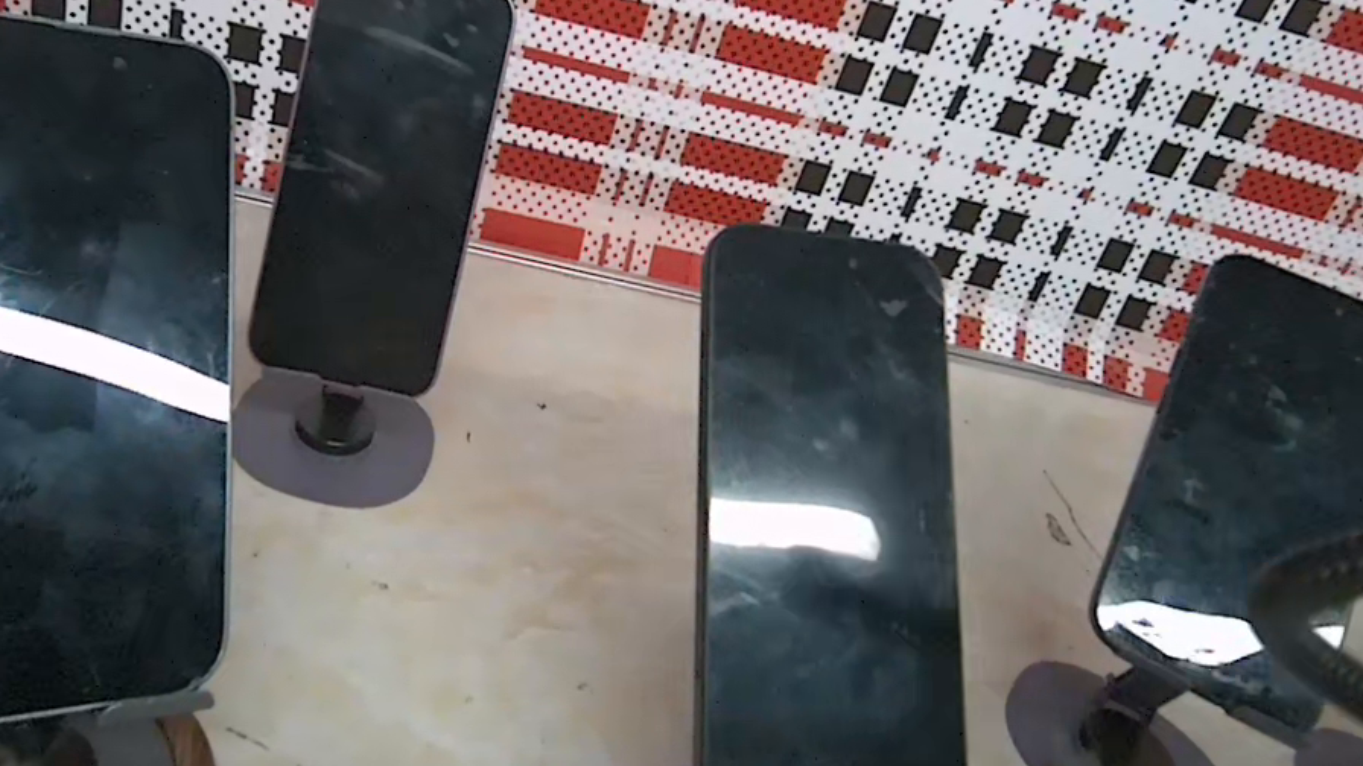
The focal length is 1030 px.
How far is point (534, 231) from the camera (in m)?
0.679
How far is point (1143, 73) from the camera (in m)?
0.643
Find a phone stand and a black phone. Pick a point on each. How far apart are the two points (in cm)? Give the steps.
Phone stand: at (1080, 721), depth ≈ 39.8 cm
Black phone: at (411, 31), depth ≈ 36.7 cm
Offset in the image plane ≈ 35.2 cm
Depth offset = 39.8 - 36.7 = 3.1 cm
Straight-line distance = sqrt(offset in the image plane^2 + depth offset^2) = sqrt(35.2^2 + 3.1^2) = 35.3 cm
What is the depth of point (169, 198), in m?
0.250
